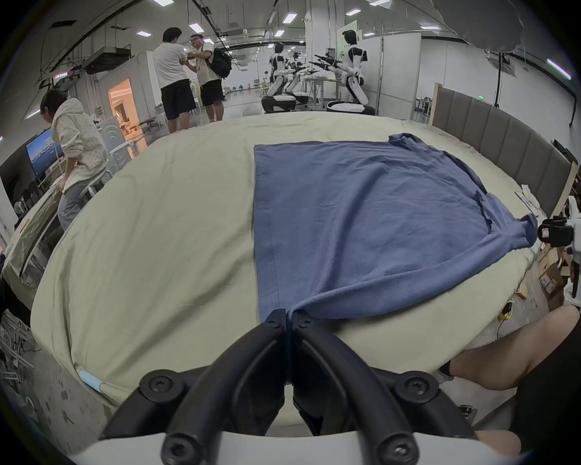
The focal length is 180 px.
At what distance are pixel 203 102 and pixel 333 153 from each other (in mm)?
2883

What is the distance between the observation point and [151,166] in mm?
467

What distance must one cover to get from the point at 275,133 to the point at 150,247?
1.673ft

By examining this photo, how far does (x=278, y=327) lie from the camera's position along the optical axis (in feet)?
0.285

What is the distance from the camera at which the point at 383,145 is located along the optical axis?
0.474m

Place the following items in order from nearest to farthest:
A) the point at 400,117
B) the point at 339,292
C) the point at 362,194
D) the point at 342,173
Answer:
the point at 339,292 < the point at 362,194 < the point at 342,173 < the point at 400,117

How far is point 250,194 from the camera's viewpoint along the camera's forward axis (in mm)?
289

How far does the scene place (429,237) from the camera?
0.673ft

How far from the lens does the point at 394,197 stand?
0.278 metres

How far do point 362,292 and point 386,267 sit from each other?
6.2 centimetres

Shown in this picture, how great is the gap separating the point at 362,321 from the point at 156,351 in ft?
0.645

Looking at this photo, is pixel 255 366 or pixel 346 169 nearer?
pixel 255 366

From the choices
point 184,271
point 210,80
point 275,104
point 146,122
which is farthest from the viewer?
point 146,122

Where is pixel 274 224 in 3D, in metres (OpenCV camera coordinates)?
(-0.021, -0.010, 0.237)

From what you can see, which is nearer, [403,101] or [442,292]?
[442,292]

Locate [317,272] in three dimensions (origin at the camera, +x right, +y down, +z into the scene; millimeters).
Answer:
(28, 42, 183)

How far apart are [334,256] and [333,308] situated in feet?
0.231

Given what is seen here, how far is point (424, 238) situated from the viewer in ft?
0.676

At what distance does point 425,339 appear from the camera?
12.3 centimetres

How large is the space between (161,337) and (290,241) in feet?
0.590

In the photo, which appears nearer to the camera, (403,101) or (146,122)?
(403,101)

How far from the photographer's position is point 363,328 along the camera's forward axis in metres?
0.136

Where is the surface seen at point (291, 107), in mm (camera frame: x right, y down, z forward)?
(23, -2612, 3238)
